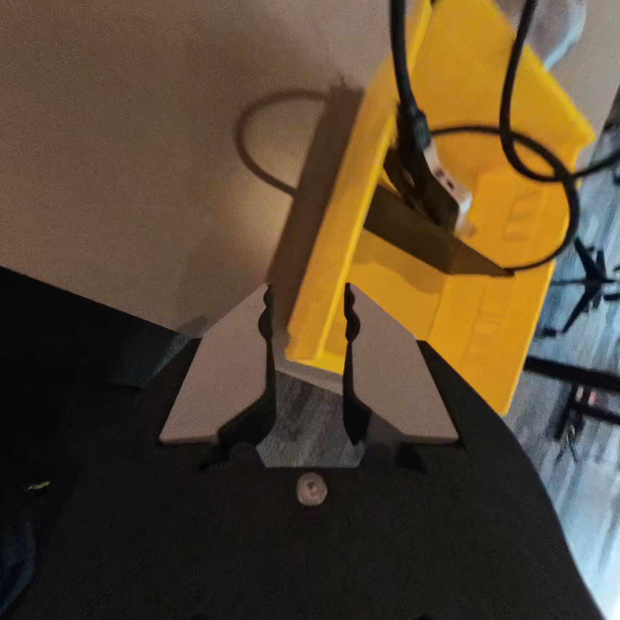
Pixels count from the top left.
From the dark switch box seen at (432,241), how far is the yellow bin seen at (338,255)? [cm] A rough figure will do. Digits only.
13

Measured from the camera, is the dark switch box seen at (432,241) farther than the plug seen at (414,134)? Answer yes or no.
Yes.

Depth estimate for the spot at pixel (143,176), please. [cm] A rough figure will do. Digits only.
21

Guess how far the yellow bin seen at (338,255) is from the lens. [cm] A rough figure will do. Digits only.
18

